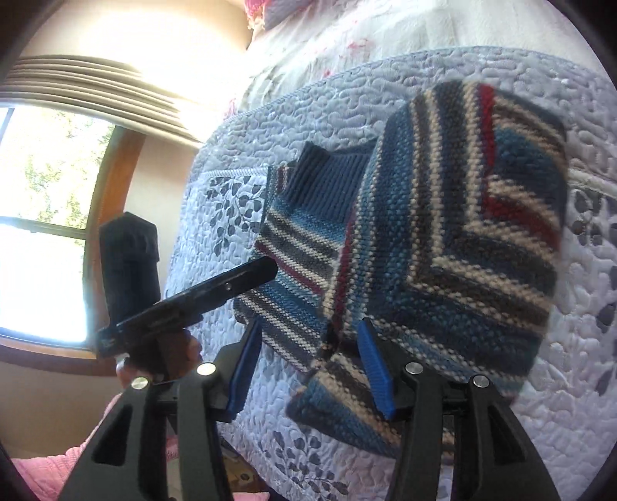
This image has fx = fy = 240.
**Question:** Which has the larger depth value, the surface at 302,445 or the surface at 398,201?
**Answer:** Probably the surface at 302,445.

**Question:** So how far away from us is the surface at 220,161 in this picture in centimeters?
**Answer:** It's roughly 47.4 cm from the lens.

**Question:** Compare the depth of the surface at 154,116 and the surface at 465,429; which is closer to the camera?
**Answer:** The surface at 465,429 is in front.

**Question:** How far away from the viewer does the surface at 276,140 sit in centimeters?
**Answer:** Estimated at 38.4 cm.

